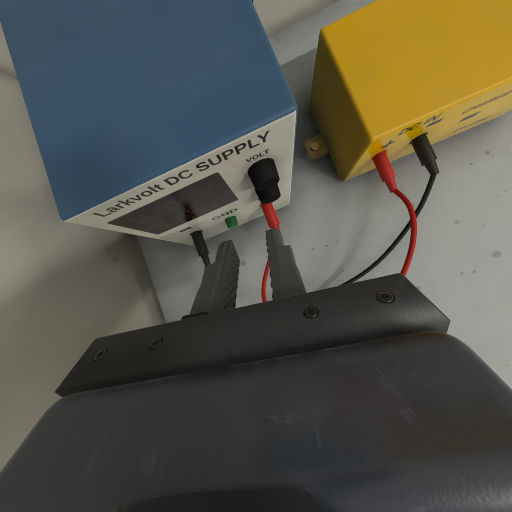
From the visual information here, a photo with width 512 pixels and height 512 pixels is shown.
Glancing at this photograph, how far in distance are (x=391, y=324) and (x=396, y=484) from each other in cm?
2.9

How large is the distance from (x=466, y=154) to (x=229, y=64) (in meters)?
0.26

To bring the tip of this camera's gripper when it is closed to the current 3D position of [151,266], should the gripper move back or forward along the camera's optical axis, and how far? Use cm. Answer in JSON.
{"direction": "forward", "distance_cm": 10.4}

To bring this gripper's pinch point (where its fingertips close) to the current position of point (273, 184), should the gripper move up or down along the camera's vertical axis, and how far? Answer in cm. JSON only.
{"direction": "up", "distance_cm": 3.7}

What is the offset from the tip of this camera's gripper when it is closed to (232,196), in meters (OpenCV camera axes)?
(-0.015, -0.037, -0.002)

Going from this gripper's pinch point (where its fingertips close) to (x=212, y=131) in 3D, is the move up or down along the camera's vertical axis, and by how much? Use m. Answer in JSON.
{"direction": "up", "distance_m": 0.050}

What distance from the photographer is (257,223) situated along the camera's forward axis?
0.24 metres

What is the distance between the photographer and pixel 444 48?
14.6 centimetres

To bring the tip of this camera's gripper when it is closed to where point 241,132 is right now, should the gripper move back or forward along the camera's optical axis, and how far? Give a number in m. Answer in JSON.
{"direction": "back", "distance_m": 0.063}

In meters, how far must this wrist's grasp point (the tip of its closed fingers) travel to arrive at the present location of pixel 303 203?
0.11

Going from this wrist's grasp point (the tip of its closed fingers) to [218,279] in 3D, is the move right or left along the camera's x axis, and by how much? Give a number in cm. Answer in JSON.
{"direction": "left", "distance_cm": 1.8}

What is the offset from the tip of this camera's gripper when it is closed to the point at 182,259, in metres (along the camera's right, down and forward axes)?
(-0.088, 0.012, 0.098)

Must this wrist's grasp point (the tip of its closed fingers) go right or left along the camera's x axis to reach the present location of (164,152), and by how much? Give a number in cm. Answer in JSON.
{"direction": "left", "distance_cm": 4.1}

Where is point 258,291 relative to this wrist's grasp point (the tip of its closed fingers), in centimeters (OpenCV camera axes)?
(0.6, 4.9, 8.4)

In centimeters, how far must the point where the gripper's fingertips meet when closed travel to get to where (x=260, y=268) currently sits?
8.8

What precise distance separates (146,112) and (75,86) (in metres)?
0.04

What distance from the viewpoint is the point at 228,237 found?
247 mm

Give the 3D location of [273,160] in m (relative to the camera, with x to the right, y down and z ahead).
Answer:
(0.010, -0.057, 0.123)

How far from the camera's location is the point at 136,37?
102 millimetres

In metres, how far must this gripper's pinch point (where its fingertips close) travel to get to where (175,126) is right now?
0.09
